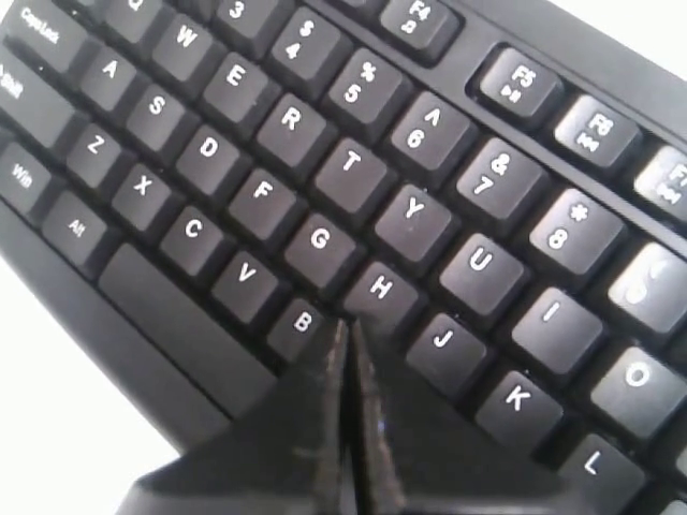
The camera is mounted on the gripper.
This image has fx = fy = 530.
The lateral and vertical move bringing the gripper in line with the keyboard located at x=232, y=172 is 1.2 inches to the left and 1.6 inches up.
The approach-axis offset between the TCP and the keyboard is 1.3 inches.
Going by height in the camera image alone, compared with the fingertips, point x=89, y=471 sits lower.
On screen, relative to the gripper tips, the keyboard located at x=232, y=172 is higher.
